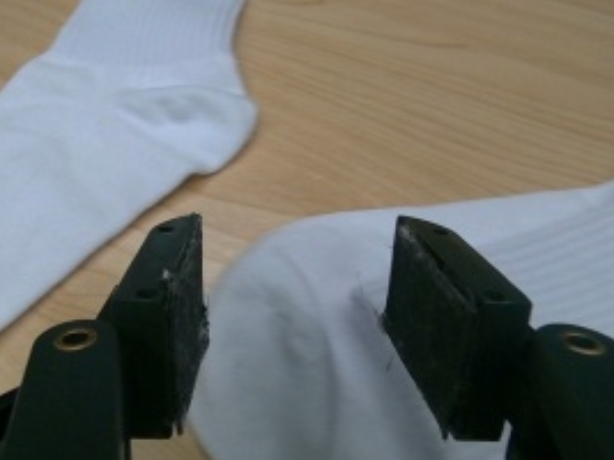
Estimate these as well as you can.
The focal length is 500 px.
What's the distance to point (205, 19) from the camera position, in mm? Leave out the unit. 203
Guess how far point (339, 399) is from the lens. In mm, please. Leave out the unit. 125
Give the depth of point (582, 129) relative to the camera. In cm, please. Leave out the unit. 18.9
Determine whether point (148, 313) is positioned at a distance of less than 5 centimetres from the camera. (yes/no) no
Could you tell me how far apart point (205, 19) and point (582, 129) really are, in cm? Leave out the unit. 14.9
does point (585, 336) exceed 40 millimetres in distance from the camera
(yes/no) yes
